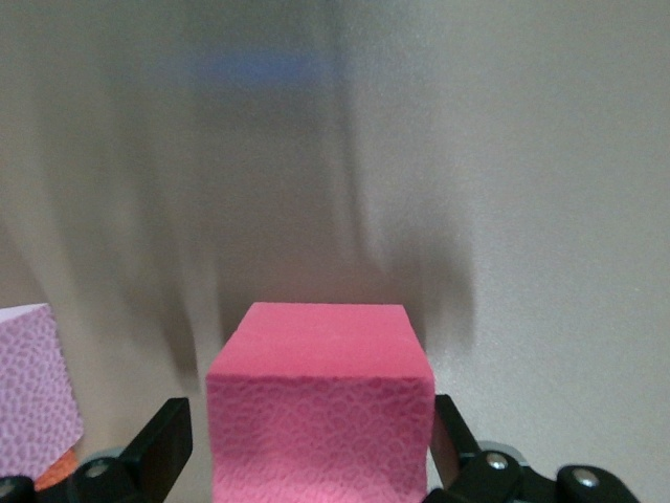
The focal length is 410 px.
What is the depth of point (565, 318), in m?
0.161
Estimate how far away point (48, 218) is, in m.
0.158
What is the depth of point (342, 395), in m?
0.106
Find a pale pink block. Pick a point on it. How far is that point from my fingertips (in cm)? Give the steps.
Where the fingertips would meet: at (310, 400), depth ≈ 16.4 cm
Pale pink block: at (40, 419), depth ≈ 15.2 cm
Ahead = object depth − fingertip depth = 15.2 − 16.4 = -1.2 cm
Right of the fingertips ≈ -10.2 cm
Down from the fingertips ≈ 0.3 cm
Straight-line distance = √(ahead² + right² + down²) = √((-1.2)² + (-10.2)² + 0.3²) = 10.3 cm
